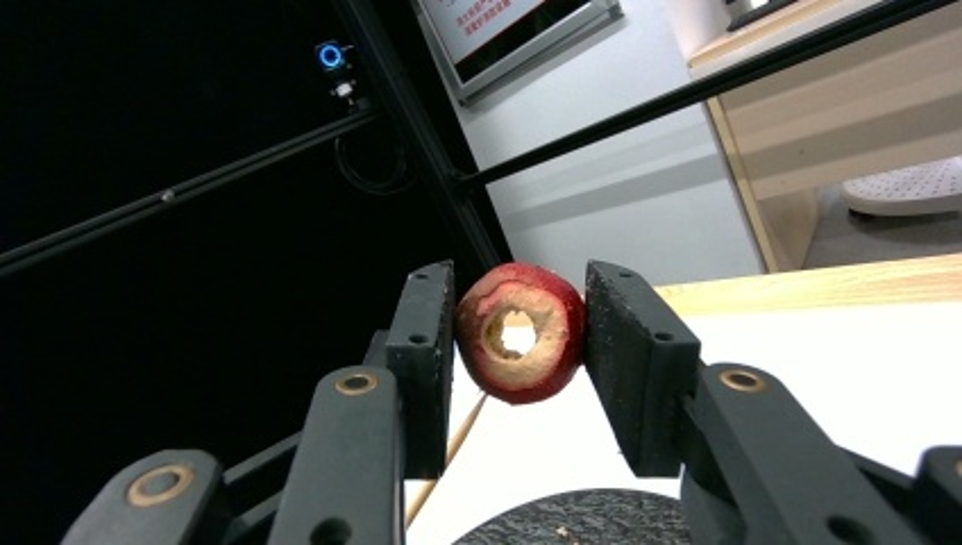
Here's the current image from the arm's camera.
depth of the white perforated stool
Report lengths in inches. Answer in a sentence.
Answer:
In this image, the depth of the white perforated stool is roughly 54.1 inches.
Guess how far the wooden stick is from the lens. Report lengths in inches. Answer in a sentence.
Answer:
The z-distance from the camera to the wooden stick is 13.8 inches.
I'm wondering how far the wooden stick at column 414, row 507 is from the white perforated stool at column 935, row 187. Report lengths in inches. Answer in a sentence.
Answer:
The distance separating the white perforated stool at column 935, row 187 and the wooden stick at column 414, row 507 is roughly 67.8 inches.
